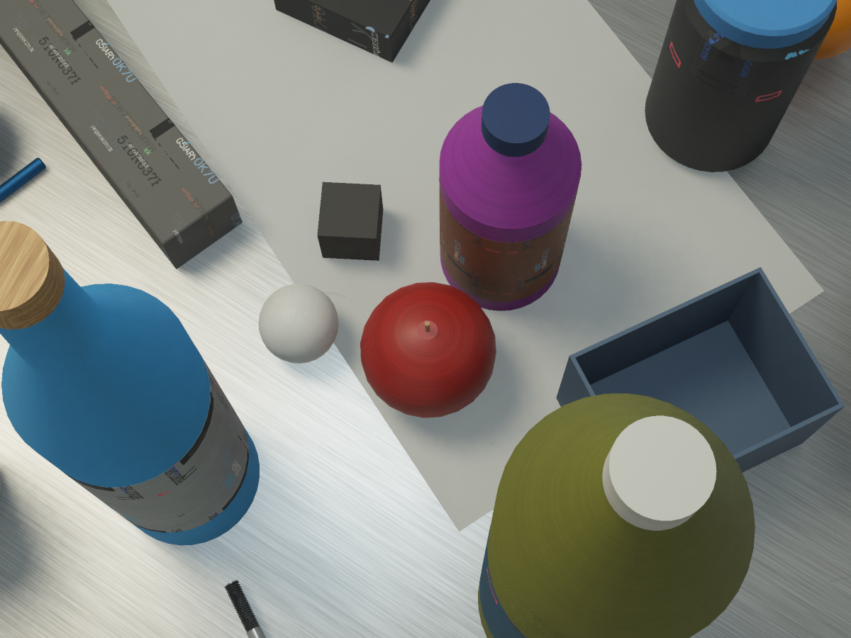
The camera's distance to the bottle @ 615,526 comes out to 372 mm.
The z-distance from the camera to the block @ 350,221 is 681 mm.
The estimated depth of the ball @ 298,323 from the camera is 652 mm.
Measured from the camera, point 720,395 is 676 mm away.
